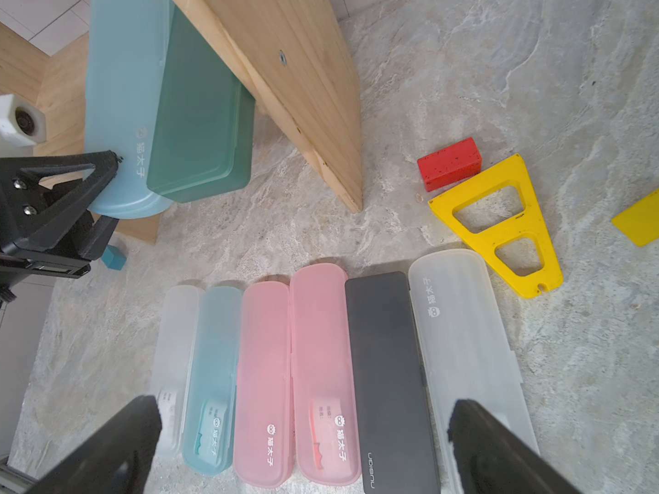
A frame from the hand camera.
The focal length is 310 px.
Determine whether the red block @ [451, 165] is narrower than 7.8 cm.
Yep
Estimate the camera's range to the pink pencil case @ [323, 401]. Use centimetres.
34.3 cm
